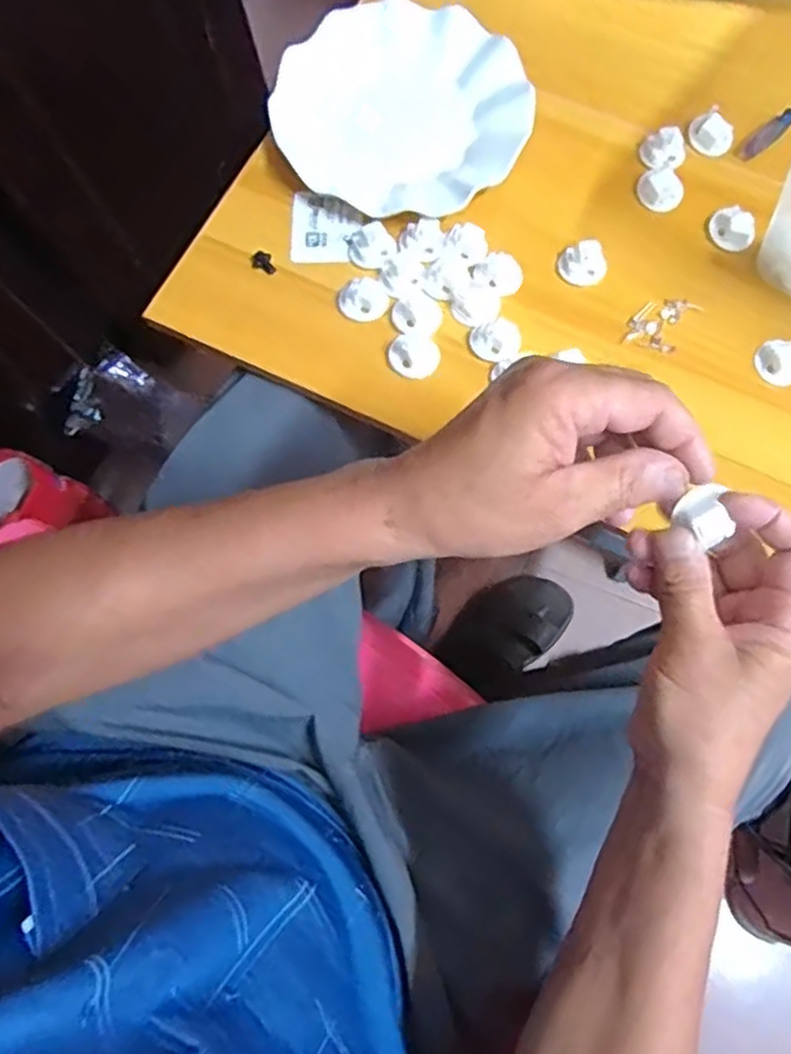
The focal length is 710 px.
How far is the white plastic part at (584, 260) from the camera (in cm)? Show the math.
Edge pixels: (555, 264), (606, 264)
Physical size ≈ 3.6 cm
Apparent size = 606 - 555 = 51 px
Depth = focal length * physical size / apparent size = 710 * 3.6 / 51 = 50.1 cm
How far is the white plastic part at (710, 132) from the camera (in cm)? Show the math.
Edge pixels: (696, 116), (725, 154)
Physical size ≈ 3.6 cm
Apparent size = sqrt((725 - 696)^2 + (154 - 116)^2) = 48 px
Depth = focal length * physical size / apparent size = 710 * 3.6 / 48 = 53.2 cm
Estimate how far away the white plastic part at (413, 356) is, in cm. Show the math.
Edge pixels: (386, 356), (440, 356)
Physical size ≈ 3.7 cm
Apparent size = 440 - 386 = 54 px
Depth = focal length * physical size / apparent size = 710 * 3.7 / 54 = 48.6 cm
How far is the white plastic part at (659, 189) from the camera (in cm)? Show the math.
Edge pixels: (634, 191), (684, 191)
Physical size ≈ 3.6 cm
Apparent size = 684 - 634 = 50 px
Depth = focal length * physical size / apparent size = 710 * 3.6 / 50 = 51.1 cm
